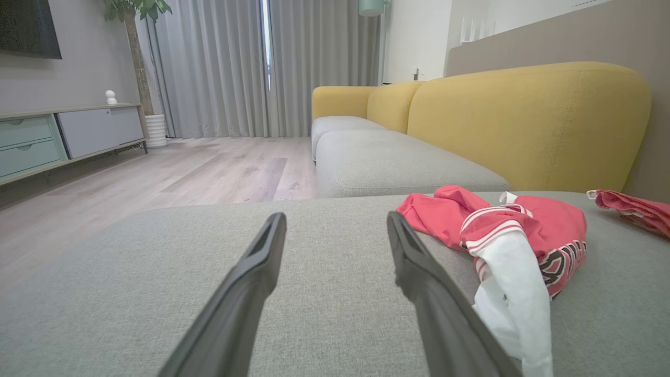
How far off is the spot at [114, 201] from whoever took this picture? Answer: That's 4.8 ft.
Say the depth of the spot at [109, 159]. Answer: 7.7 ft.
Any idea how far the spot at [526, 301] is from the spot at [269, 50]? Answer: About 12.8 ft, straight-line.
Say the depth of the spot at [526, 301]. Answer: Roughly 0.6 ft.
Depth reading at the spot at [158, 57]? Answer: 10.6 ft or so.
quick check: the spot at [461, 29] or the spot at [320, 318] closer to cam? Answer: The spot at [320, 318], by the look of it.
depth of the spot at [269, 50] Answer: Maybe 11.0 ft.
